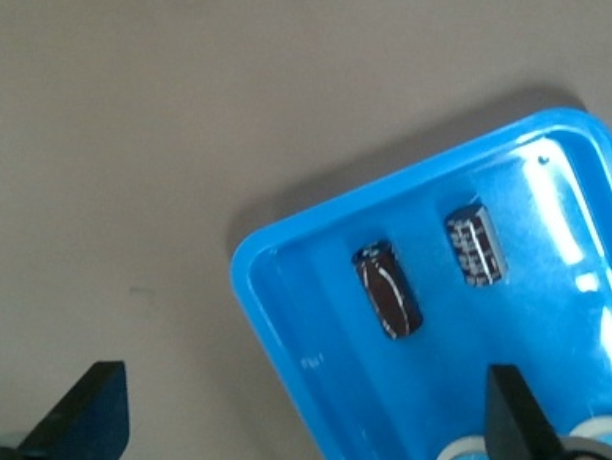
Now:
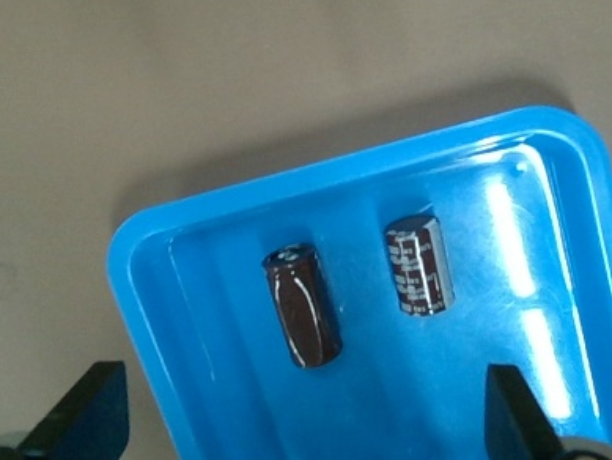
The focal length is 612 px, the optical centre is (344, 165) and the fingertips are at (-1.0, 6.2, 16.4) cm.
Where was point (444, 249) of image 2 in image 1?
[494, 230]
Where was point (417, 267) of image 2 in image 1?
[474, 247]
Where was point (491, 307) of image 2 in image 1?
[539, 272]
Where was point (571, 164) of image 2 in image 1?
[587, 151]
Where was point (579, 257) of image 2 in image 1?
[605, 226]
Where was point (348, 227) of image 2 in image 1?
[415, 223]
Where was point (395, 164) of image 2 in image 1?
[446, 169]
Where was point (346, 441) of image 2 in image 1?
[437, 395]
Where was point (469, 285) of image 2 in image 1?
[519, 256]
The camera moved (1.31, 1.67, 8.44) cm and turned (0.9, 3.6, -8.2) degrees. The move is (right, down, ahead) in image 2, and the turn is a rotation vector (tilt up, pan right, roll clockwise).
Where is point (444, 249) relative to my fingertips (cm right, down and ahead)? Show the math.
Same point in image 1: (494, 230)
Lens distortion: small
Without the rotation = (494, 230) rotated by (-0.9, -3.6, 8.2) degrees = (443, 257)
Disparity in y = 257 − 249 = 8 px, too small to triangulate
Depth by eye ≈ 32.0 cm
Right of the camera = (x − centre x) × depth ÷ focal length = (444 − 344) × 32.0 ÷ 612 = 5.2 cm
Down from the camera = (y − centre y) × depth ÷ focal length = (249 − 165) × 32.0 ÷ 612 = 4.4 cm
Offset = (right, down, depth) − fingertips = (5.2, 4.4, 32.0) − (-1.0, 6.2, 16.4) = (6.2, -1.8, 15.6) cm
Between the fingers? no
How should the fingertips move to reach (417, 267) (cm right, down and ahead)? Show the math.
Same point in image 1: (474, 247)
Lens distortion: small
Without the rotation = (474, 247) rotated by (-0.9, -3.6, 8.2) degrees = (421, 271)
Disparity in x = 421 − 417 = 4 px, too small to triangulate
Depth by eye ≈ 31.1 cm
Right of the camera = (x − centre x) × depth ÷ focal length = (417 − 344) × 31.1 ÷ 612 = 3.7 cm
Down from the camera = (y − centre y) × depth ÷ focal length = (267 − 165) × 31.1 ÷ 612 = 5.2 cm
Offset = (right, down, depth) − fingertips = (3.7, 5.2, 31.1) − (-1.0, 6.2, 16.4) = (4.7, -1.0, 14.7) cm
Between the fingers? no
